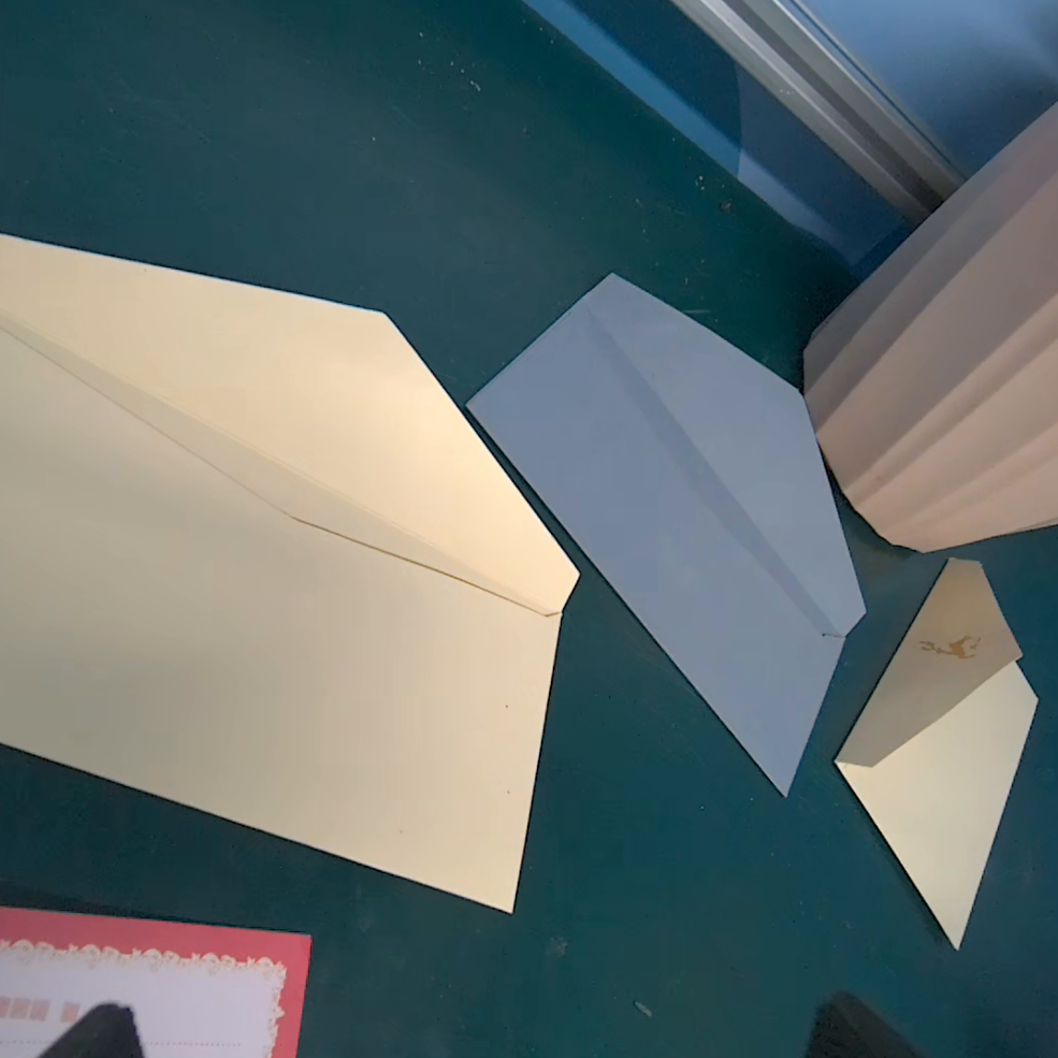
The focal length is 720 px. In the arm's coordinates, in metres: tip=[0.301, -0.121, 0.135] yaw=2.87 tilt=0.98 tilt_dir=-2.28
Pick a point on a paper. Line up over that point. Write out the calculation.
Paper: at (654, 435)
Going straight down, the gripper lands at: (229, 956)
Offset right in the image ≈ 0.173 m
Offset up in the image ≈ 0.204 m
Image right, in the arm's axes = (cos(yaw), sin(yaw)) = (cos(2.87), sin(2.87)) = (-0.963, 0.268)
Image up, in the arm's axes = (-sin(yaw), cos(yaw)) = (-0.268, -0.963)
Move = offset right · image right + offset up · image up = 0.173 · (-0.963, 0.268) + 0.204 · (-0.268, -0.963) = (-0.221, -0.150) m
New position = tip + move = (0.301, -0.121) + (-0.221, -0.150) = (0.080, -0.271) m
Distance to move = √((-0.221)² + (-0.150)²) = 0.267 m
Already lined up (within 0.02 m)? 0.267 ≥ 0.02, so no
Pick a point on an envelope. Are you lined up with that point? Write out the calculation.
Envelope: at (948, 654)
Going straight down, the gripper lands at: (229, 956)
Offset right in the image ≈ 0.363 m
Offset up in the image ≈ 0.127 m
Image right, in the arm's axes = (cos(yaw), sin(yaw)) = (cos(2.87), sin(2.87)) = (-0.963, 0.268)
Image up, in the arm's axes = (-sin(yaw), cos(yaw)) = (-0.268, -0.963)
Move = offset right · image right + offset up · image up = 0.363 · (-0.963, 0.268) + 0.127 · (-0.268, -0.963) = (-0.384, -0.025) m
New position = tip + move = (0.301, -0.121) + (-0.384, -0.025) = (-0.083, -0.146) m
Distance to move = √((-0.384)² + (-0.025)²) = 0.385 m
Lined up (within 0.02 m)? 0.385 ≥ 0.02, so no
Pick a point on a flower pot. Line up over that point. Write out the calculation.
Flower pot: at (1056, 368)
Going straight down, the gripper lands at: (229, 956)
Offset right in the image ≈ 0.296 m
Offset up in the image ≈ 0.212 m
Image right, in the arm's axes = (cos(yaw), sin(yaw)) = (cos(2.87), sin(2.87)) = (-0.963, 0.268)
Image up, in the arm's axes = (-sin(yaw), cos(yaw)) = (-0.268, -0.963)
Move = offset right · image right + offset up · image up = 0.296 · (-0.963, 0.268) + 0.212 · (-0.268, -0.963) = (-0.342, -0.125) m
New position = tip + move = (0.301, -0.121) + (-0.342, -0.125) = (-0.041, -0.246) m
Distance to move = √((-0.342)² + (-0.125)²) = 0.364 m
Already lined up (within 0.02 m)? 0.364 ≥ 0.02, so no
